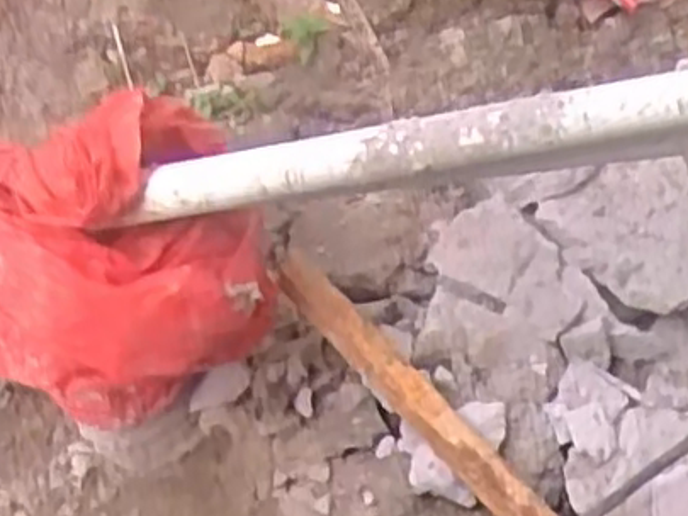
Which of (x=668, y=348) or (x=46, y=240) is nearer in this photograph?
(x=46, y=240)

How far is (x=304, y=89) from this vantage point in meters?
0.995

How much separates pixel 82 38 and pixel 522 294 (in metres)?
0.542

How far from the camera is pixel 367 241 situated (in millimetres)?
864

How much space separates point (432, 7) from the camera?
1058 mm

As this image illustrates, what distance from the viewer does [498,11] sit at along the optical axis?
103.3cm

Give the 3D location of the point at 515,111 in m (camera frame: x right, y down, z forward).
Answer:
(0.097, -0.083, 0.573)

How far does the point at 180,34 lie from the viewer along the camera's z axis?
1.056 meters

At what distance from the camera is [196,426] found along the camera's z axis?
821 mm

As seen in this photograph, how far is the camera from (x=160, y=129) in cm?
65.6

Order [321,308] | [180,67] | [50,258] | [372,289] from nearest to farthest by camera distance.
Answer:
[50,258] → [321,308] → [372,289] → [180,67]

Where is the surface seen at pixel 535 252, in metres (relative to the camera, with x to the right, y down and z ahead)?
(0.152, -0.005, 0.795)

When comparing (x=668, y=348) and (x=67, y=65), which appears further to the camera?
(x=67, y=65)

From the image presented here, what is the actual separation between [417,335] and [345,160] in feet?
0.866

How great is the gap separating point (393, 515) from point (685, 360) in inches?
10.82

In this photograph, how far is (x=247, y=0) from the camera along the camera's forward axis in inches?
43.68

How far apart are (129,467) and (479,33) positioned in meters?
0.513

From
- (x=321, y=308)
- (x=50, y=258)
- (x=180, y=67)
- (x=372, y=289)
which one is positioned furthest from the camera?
(x=180, y=67)

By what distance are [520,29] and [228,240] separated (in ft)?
1.446

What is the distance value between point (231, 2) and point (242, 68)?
100mm

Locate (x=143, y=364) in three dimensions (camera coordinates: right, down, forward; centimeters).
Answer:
(-11.8, 6.3, 61.3)

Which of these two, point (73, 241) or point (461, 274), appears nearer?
point (73, 241)

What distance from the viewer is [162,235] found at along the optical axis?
2.154 feet
